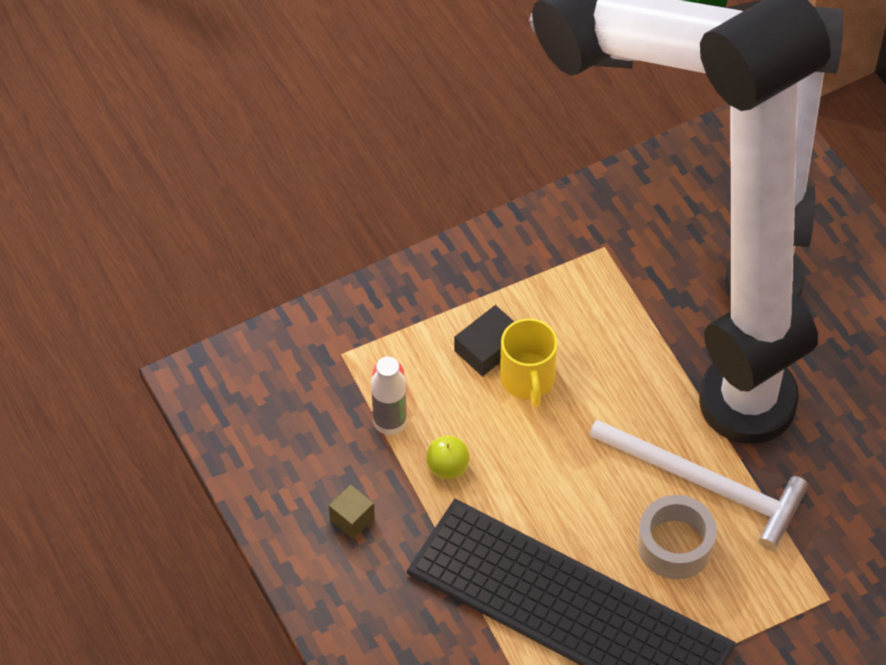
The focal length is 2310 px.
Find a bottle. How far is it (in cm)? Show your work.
Position in the image: (388, 397)
Endpoints: (371, 396), (405, 395)
Apparent span = √((405 − 371)² + (396 − 395)²) = 34 px
Physical span ≈ 4.7 cm
Distance from the camera = focal length × physical span ÷ apparent span = 2310 × 4.7 ÷ 34 = 319.3 cm
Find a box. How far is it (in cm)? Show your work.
Position in the image: (483, 340)
Endpoints: (464, 359), (513, 320)
Apparent span = √((513 − 464)² + (359 − 320)²) = 63 px
Physical span ≈ 9.0 cm
Distance from the camera = focal length × physical span ÷ apparent span = 2310 × 9.0 ÷ 63 = 330.0 cm
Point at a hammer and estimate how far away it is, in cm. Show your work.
Position in the image: (713, 482)
Endpoints: (596, 419), (791, 517)
Apparent span = √((791 − 596)² + (517 − 419)²) = 218 px
Physical span ≈ 30.5 cm
Distance from the camera = focal length × physical span ÷ apparent span = 2310 × 30.5 ÷ 218 = 323.2 cm
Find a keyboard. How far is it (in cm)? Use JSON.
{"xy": [557, 597], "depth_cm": 311.1}
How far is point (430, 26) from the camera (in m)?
4.619
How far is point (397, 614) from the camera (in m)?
3.116
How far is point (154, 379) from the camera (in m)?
3.321
